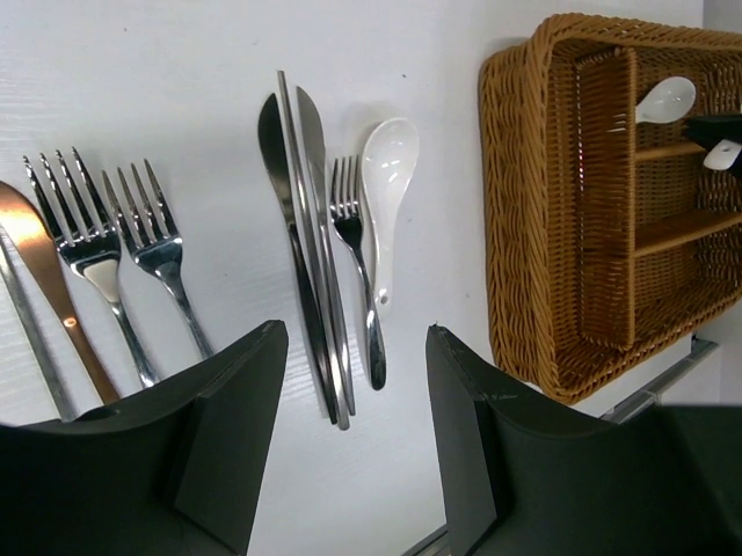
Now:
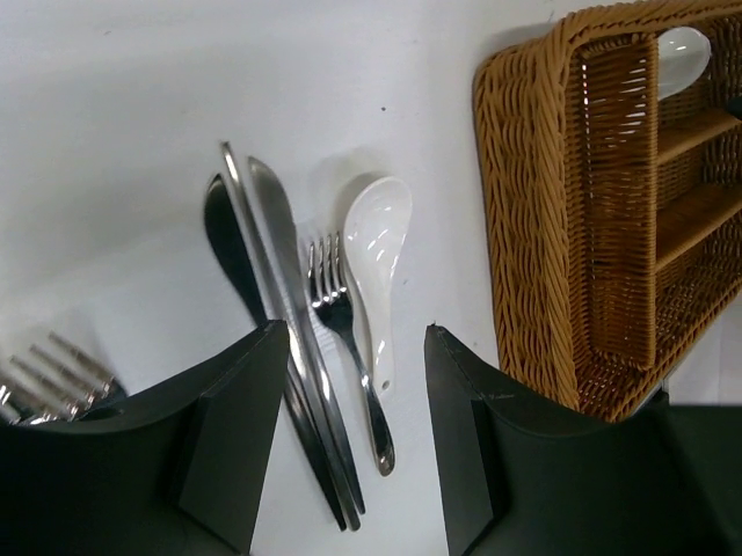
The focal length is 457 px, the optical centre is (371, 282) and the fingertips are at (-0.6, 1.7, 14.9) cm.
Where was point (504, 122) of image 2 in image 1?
[501, 100]
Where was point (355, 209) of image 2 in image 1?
[373, 138]
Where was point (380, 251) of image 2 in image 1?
[393, 175]
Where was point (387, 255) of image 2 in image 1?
[398, 181]
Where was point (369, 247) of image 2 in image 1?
[383, 167]
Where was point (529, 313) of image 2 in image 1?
[515, 267]
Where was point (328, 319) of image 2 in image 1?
[342, 231]
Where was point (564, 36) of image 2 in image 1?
[548, 30]
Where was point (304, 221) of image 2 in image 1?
[332, 147]
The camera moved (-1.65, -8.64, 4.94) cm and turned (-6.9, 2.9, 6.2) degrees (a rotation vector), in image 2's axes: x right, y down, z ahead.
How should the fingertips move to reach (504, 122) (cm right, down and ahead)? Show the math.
Same point in image 1: (501, 100)
Lens distortion: small
Corrected for the turn = (501, 100) rotated by (6.9, -2.9, -6.2) degrees = (459, 23)
Shift in y = 23 - 122 = -99 px
Pixels from centre = 23 - 282 = -259 px
Depth = (focal length * move down - pixels from centre * move ahead) / shift = (457 * (-8.64) - (-259) * 4.94) / (-99) = (-3948.48 - (-1279.46)) / (-99) = -2669.02 / (-99) = 27.0 cm
Right of the camera = (x - centre x) * depth / focal length = (504 - 371) * 27.0 / 457 = 7.9 cm
Down from the camera = (y - centre y) * depth / focal length = (122 - 282) * 27.0 / 457 = -9.5 cm
From the fingertips = (right, down, depth) - fingertips = (7.9, -9.5, 27.0) - (-0.6, 1.7, 14.9) = (8.5, -11.2, 12.1) cm
Between the fingers? no
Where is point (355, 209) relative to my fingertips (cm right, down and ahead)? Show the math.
Same point in image 1: (373, 138)
Lens distortion: small
Corrected for the turn = (373, 138) rotated by (6.9, -2.9, -6.2) degrees = (330, 76)
Shift in y = 76 - 209 = -133 px
Pixels from centre = 76 - 282 = -206 px
Depth = (focal length * move down - pixels from centre * move ahead) / shift = (457 * (-8.64) - (-206) * 4.94) / (-133) = (-3948.48 - (-1017.64)) / (-133) = -2930.84 / (-133) = 22.0 cm
Right of the camera = (x - centre x) * depth / focal length = (355 - 371) * 22.0 / 457 = -0.8 cm
Down from the camera = (y - centre y) * depth / focal length = (209 - 282) * 22.0 / 457 = -3.5 cm
From the fingertips = (right, down, depth) - fingertips = (-0.8, -3.5, 22.0) - (-0.6, 1.7, 14.9) = (-0.2, -5.2, 7.1) cm
Between the fingers? no
